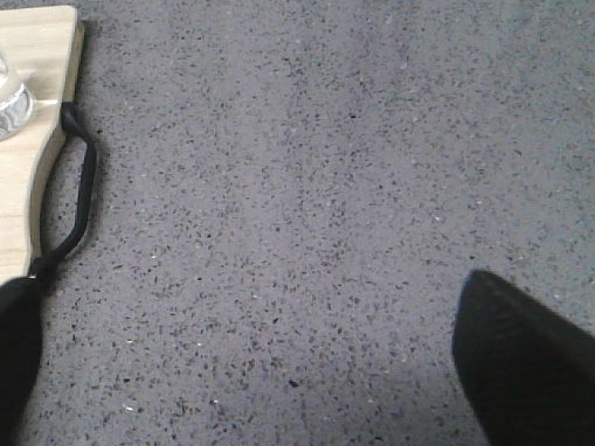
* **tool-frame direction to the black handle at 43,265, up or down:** down
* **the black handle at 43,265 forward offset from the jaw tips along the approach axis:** 13.9 cm
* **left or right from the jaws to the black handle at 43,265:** left
